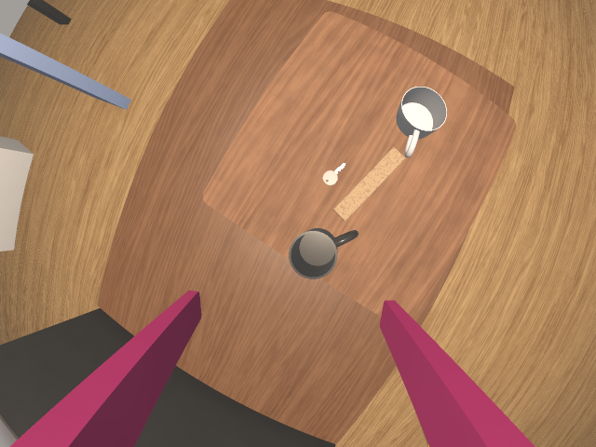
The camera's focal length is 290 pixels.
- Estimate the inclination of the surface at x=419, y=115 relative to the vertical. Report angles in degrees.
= 90
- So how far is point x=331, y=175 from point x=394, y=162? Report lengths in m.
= 0.118
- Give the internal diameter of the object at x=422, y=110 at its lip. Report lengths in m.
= 0.073
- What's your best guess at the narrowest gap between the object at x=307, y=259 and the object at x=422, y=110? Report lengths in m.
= 0.140
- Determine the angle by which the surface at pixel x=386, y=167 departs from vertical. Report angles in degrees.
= 90
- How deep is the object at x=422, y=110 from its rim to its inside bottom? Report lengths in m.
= 0.059
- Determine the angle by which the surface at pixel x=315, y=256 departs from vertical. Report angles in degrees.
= 90
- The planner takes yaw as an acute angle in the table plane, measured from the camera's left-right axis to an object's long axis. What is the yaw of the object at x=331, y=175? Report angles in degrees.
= 43
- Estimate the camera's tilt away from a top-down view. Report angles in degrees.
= 8
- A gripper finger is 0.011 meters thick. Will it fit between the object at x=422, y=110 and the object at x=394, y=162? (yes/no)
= Yes
